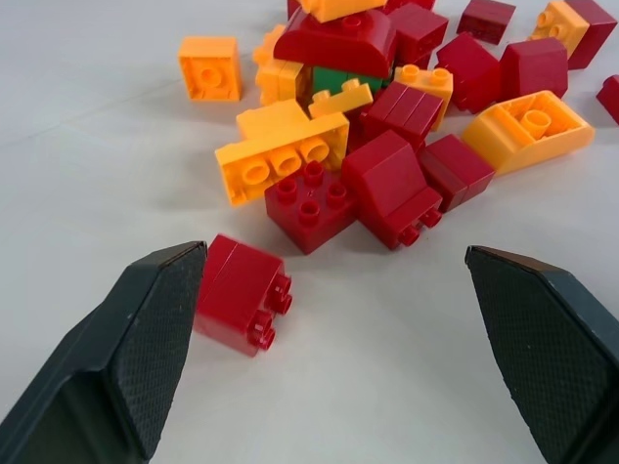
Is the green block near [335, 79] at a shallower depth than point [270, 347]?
No.

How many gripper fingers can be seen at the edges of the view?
Two gripper fingers are visible.

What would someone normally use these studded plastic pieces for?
Building things in play

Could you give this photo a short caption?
Colourful toy bricks on a pale surface

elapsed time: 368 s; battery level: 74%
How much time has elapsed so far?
368 s

